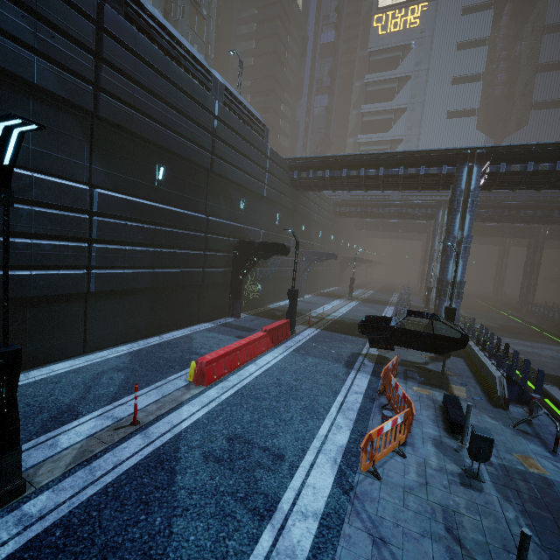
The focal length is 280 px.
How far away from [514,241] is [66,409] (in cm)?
6853

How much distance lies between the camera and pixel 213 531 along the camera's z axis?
4273 mm

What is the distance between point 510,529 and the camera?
15.7ft

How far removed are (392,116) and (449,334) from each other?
2381 inches

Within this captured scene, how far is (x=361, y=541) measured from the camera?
14.3 ft

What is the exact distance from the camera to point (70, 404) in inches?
280

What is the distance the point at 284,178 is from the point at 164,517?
22119mm

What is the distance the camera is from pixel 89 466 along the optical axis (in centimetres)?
529

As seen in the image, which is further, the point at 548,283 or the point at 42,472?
the point at 548,283

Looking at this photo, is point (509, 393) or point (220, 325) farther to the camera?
point (220, 325)

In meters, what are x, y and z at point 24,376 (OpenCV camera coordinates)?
(-7.52, 2.85, 8.25)

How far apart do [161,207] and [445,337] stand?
41.3ft

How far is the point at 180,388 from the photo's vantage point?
27.9 ft

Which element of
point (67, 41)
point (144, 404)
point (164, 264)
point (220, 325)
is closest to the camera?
point (144, 404)

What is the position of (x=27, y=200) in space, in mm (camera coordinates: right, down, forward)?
(-7213, -2263, 8000)

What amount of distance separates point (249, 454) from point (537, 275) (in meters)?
51.0

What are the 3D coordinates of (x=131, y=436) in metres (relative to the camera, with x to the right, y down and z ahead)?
(-3.29, 3.47, 6.22)

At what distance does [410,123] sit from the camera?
55.1 m

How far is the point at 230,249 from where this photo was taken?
56.4ft

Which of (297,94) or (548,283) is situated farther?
(548,283)

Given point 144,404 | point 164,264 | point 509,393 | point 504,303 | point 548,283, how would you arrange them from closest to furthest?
point 144,404 → point 509,393 → point 164,264 → point 504,303 → point 548,283

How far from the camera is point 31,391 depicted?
7.52 meters

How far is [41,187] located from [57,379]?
5657 millimetres
